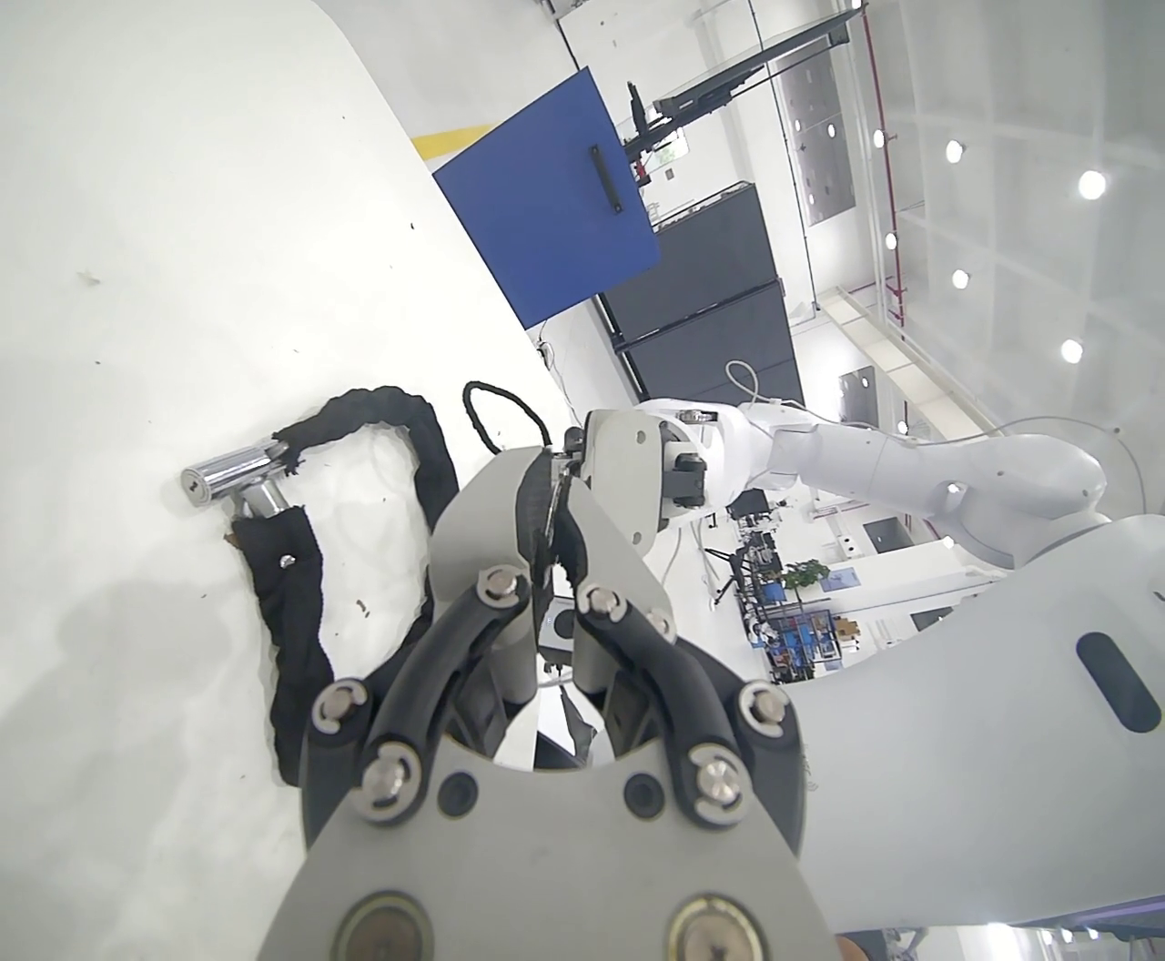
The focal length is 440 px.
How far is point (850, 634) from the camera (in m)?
5.18
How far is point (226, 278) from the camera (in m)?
0.24
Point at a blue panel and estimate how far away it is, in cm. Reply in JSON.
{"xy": [546, 200], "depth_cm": 96.0}
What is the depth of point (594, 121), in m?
0.87
